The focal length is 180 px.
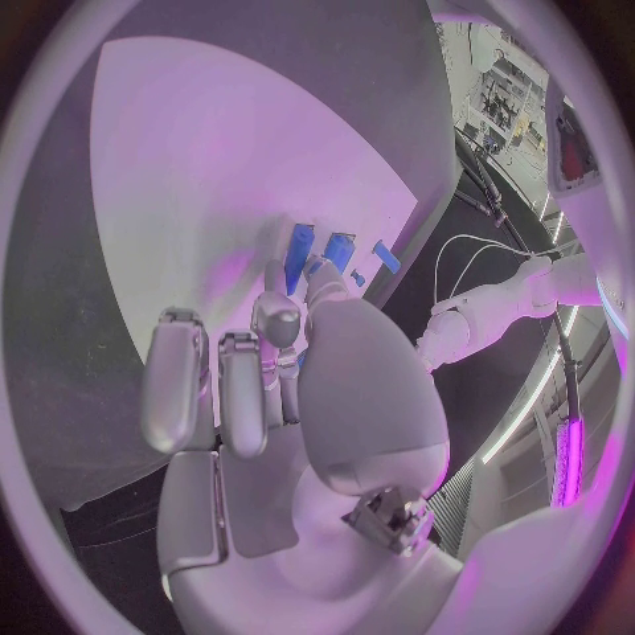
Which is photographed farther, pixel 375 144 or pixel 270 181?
pixel 375 144

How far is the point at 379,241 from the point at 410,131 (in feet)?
0.418

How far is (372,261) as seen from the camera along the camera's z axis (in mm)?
282

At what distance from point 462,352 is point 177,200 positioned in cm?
45.7

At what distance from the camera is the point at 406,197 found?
0.229 m

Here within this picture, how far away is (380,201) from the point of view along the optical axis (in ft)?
0.608

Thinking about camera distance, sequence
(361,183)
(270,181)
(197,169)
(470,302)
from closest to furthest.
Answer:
(197,169) < (270,181) < (361,183) < (470,302)

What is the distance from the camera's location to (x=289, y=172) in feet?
0.319

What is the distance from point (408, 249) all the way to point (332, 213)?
38.1cm

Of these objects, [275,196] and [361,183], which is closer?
[275,196]

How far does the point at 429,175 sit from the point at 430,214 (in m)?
0.196

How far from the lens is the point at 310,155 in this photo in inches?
3.85

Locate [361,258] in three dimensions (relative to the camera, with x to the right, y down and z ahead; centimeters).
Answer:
(7.2, -6.6, 24.2)

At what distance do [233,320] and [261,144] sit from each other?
11.3cm

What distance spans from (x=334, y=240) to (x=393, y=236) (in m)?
0.199

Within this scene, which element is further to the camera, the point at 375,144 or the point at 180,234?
the point at 375,144

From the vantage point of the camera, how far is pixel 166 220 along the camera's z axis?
0.215 feet

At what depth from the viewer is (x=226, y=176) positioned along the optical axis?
0.075 m

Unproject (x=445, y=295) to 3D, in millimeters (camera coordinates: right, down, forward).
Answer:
(513, -64, 568)

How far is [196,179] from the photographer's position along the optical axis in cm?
6.5

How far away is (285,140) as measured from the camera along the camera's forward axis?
8.2 cm

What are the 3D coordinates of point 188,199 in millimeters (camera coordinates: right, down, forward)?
(-60, -46, 68)

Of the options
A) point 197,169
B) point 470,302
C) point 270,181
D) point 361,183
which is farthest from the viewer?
point 470,302
